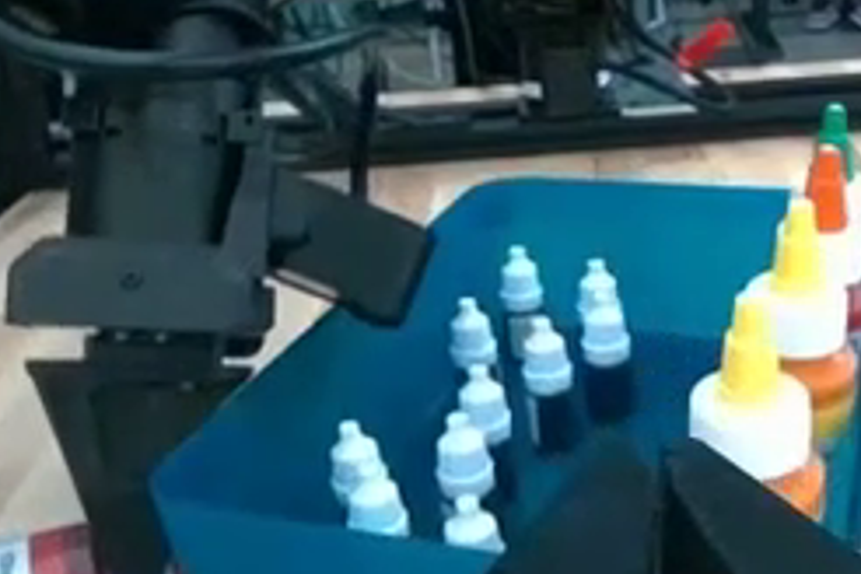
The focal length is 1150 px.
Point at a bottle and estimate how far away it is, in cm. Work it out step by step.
Pixel: (803, 295)
Endpoints: (777, 234), (848, 424)
Size in pixels = sqrt((848 - 777)^2 + (424 - 234)^2) = 203 px
True size ≈ 5.4 cm
Distance from the camera = focal length * true size / size in pixels = 1150 * 5.4 / 203 = 30.6 cm
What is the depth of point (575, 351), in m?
0.471
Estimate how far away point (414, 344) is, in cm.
41.5
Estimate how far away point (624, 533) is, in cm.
8.4
